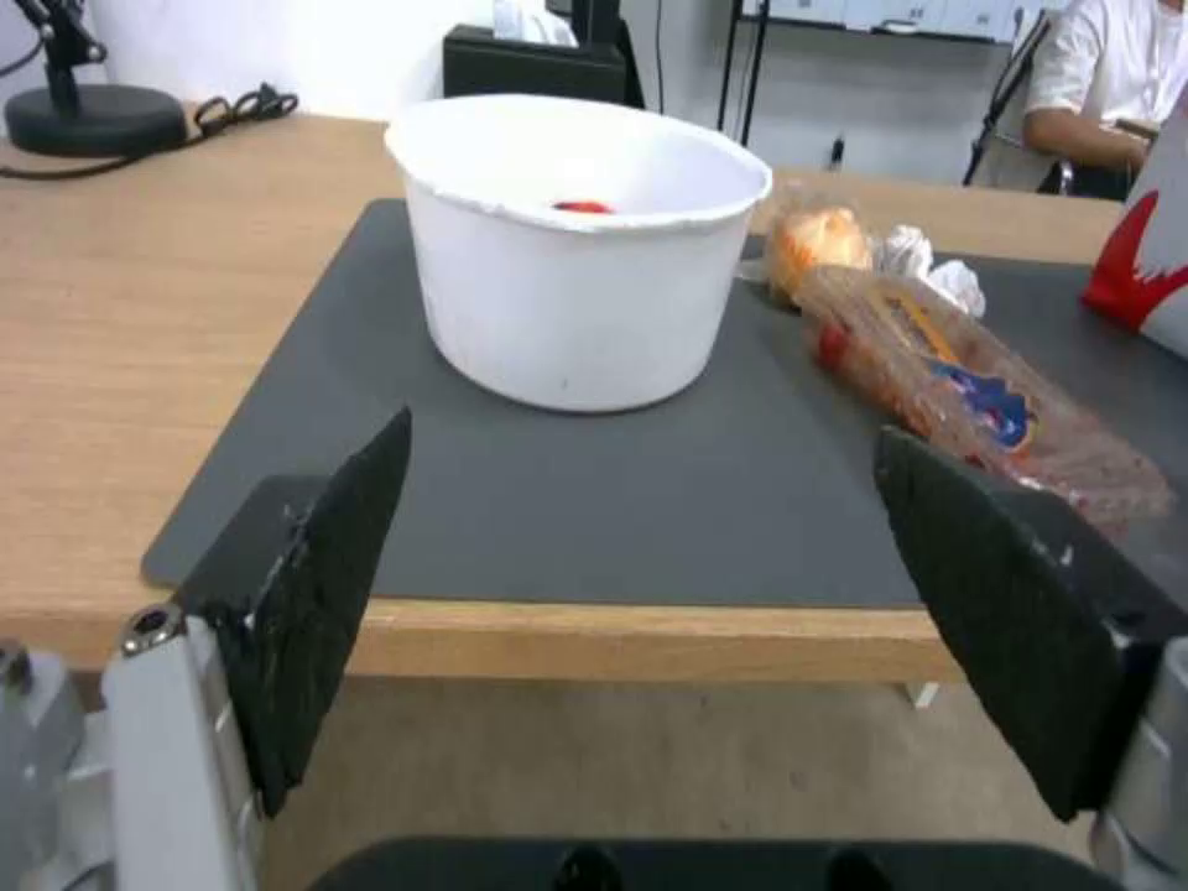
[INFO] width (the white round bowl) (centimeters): 18.2
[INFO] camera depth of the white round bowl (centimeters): 31.6
